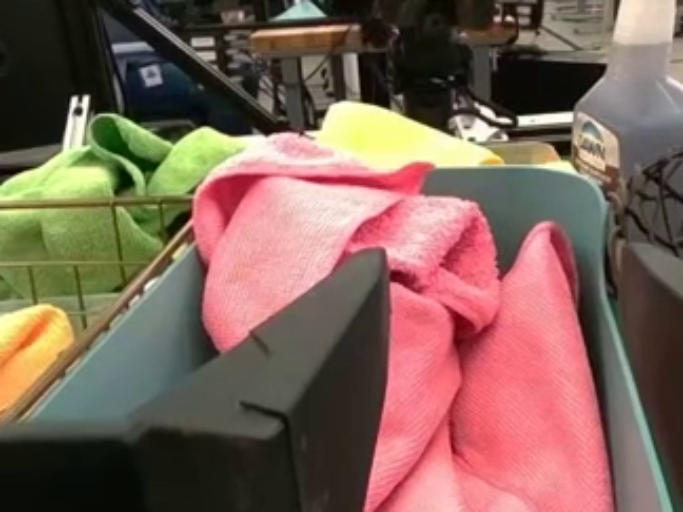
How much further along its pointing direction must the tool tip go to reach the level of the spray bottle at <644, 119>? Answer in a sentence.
The approach-axis offset between the TCP and the spray bottle at <644, 119> is 327 mm.
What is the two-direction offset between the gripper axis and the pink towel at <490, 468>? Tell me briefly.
Go 12 mm right and 155 mm down.
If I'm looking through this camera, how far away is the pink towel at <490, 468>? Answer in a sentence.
The scene depth at the pink towel at <490, 468> is 281 mm.
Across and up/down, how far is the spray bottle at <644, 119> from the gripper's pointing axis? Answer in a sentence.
It's 123 mm right and 64 mm down in the gripper's frame.
